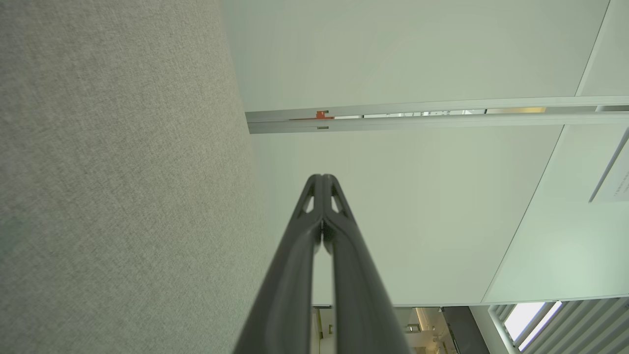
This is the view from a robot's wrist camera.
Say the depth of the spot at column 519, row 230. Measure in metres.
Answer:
Approx. 0.88 m
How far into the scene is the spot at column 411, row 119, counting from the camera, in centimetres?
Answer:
Approx. 70 cm
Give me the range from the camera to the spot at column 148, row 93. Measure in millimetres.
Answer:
Approx. 188 mm
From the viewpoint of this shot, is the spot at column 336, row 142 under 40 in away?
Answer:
Yep
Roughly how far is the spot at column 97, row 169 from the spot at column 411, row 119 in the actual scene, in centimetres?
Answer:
Approx. 71 cm
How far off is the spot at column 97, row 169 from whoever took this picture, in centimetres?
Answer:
Approx. 14 cm
